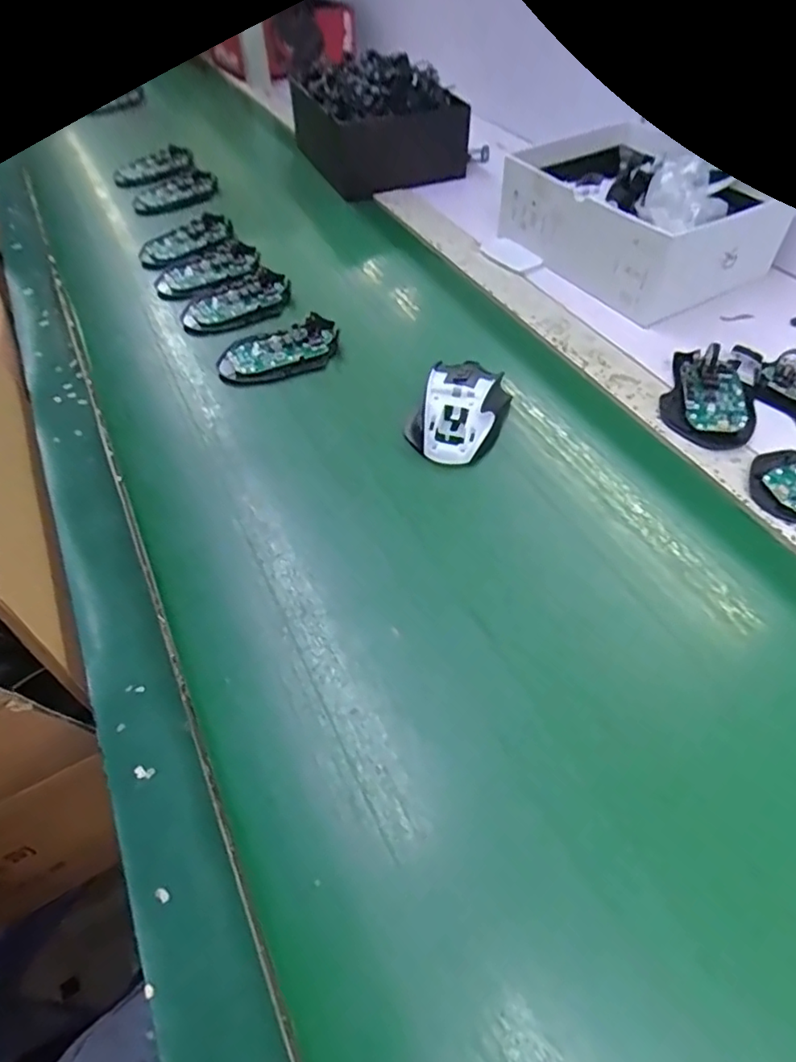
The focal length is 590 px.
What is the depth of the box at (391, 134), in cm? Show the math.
Edge pixels: (293, 120), (470, 120)
Real span ≈ 24.6 cm
Span in the image = 470 − 293 = 177 px
Distance = focal length × real span ÷ span in the image = 590 × 24.6 ÷ 177 = 82.0 cm
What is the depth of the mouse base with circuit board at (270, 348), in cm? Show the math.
Edge pixels: (218, 376), (339, 330)
Real span ≈ 12.2 cm
Span in the image = √((339 − 218)² + (376 − 330)²) = 129 px
Distance = focal length × real span ÷ span in the image = 590 × 12.2 ÷ 129 = 55.8 cm
